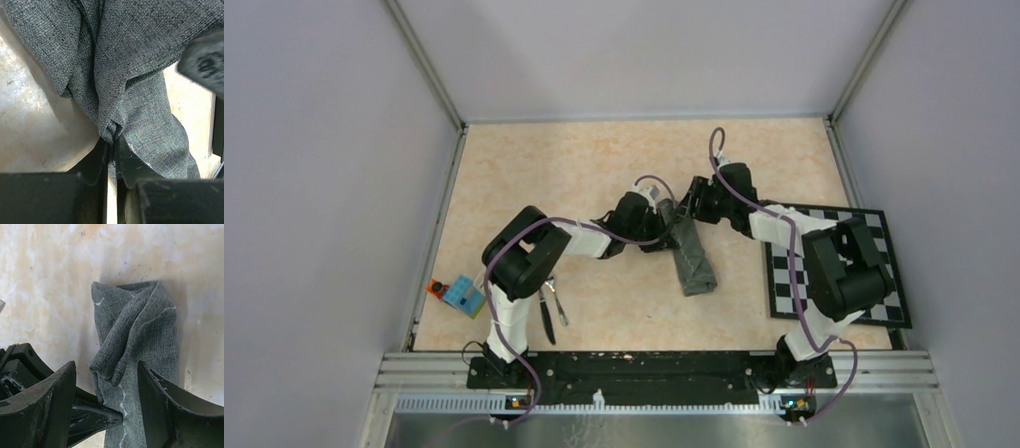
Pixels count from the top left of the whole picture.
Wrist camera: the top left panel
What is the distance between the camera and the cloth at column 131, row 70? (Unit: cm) Its depth is about 8.6 cm.
